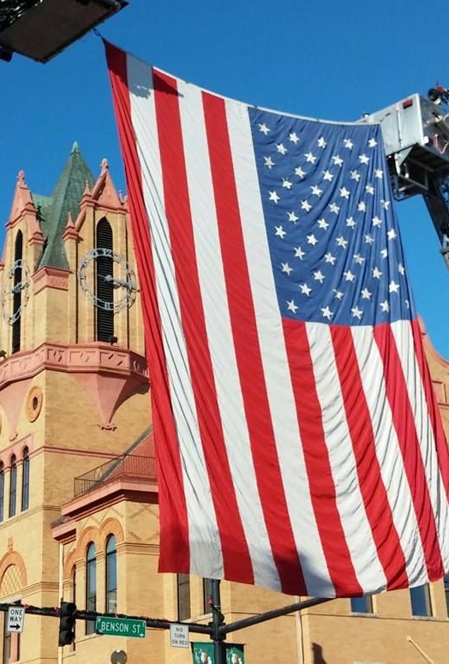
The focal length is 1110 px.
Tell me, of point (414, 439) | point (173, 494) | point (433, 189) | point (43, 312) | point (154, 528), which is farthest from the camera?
point (43, 312)

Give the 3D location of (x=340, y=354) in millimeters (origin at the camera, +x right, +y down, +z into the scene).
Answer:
(1929, 370, 18520)

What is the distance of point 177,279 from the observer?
16.6 m

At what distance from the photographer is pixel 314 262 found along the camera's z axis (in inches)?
742

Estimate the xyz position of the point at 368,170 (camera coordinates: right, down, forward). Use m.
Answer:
(2.69, -3.00, 20.69)

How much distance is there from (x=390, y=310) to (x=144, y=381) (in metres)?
26.3

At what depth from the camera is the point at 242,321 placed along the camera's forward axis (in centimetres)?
1733

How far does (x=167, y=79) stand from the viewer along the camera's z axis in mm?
18119

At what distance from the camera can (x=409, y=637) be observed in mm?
35941

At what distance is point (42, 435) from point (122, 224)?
411 inches

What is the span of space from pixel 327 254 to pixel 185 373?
4.33 meters

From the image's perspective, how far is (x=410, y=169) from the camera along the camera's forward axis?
22.4 metres

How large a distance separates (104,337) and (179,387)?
2977cm

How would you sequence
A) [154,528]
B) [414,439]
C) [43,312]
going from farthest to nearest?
[43,312], [154,528], [414,439]

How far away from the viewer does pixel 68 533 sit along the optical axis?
39.6 meters

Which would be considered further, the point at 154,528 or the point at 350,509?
the point at 154,528

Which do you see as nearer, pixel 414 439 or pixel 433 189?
pixel 414 439

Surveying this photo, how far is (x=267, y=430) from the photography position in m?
16.8

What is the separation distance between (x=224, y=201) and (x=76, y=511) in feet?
74.9

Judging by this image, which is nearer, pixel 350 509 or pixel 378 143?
pixel 350 509

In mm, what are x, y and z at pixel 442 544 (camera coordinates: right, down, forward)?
(3571, 3479, 18294)

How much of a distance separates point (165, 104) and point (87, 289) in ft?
91.6

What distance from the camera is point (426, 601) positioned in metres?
37.4
